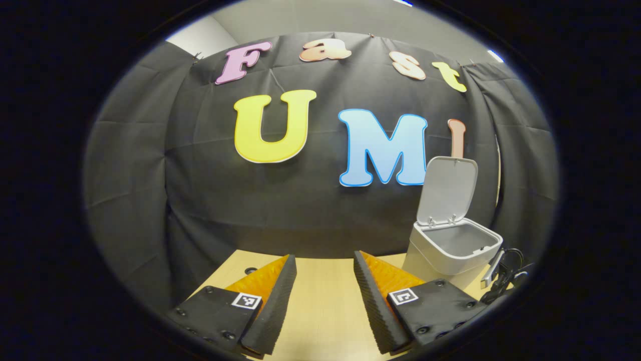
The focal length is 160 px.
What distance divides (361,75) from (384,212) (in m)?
0.66

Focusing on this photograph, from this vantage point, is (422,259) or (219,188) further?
(219,188)

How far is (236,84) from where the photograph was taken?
1.763ft

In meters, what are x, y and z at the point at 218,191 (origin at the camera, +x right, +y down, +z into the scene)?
(-0.451, 0.028, 0.605)

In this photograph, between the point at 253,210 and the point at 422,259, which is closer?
the point at 422,259

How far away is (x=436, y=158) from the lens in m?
0.34

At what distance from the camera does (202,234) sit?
0.65m

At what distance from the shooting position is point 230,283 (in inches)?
16.88

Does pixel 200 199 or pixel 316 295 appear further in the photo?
pixel 200 199

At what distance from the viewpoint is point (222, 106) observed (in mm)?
553

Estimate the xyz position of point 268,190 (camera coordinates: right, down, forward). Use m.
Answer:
(-0.200, 0.018, 0.592)

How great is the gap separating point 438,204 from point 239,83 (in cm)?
95.6

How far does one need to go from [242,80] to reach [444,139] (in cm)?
96.8

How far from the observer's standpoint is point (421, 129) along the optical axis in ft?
1.70

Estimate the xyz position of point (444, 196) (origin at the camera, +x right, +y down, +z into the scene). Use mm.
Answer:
(351, 34, 354)

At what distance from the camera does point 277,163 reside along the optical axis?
0.57m

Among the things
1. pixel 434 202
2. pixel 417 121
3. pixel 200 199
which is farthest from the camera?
pixel 200 199

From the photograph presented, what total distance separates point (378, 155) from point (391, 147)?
6.6cm

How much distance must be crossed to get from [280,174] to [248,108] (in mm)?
352

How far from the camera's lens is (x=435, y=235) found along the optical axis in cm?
35.5

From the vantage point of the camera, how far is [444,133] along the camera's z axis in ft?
1.67

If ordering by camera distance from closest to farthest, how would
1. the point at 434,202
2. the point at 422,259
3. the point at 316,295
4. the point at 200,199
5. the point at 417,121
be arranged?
the point at 422,259, the point at 434,202, the point at 316,295, the point at 417,121, the point at 200,199

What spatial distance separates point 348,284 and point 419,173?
0.55m
